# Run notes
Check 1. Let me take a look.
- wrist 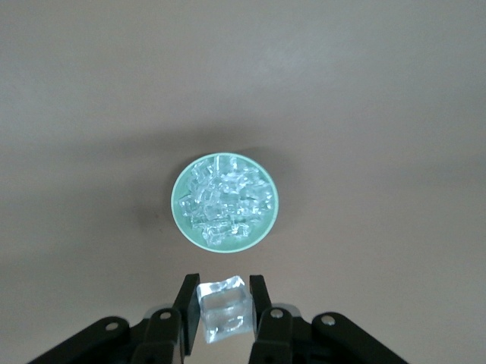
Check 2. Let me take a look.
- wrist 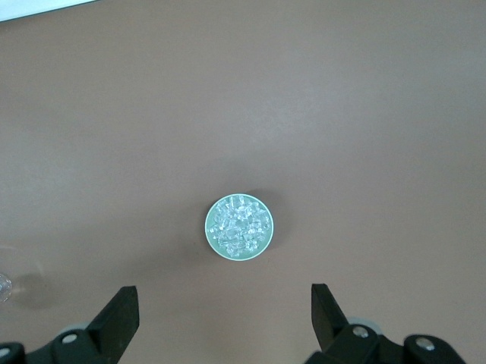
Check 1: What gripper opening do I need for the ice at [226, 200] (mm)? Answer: Roughly 114 mm.
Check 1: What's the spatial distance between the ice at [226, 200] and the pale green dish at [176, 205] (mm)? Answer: Around 64 mm, point to point.
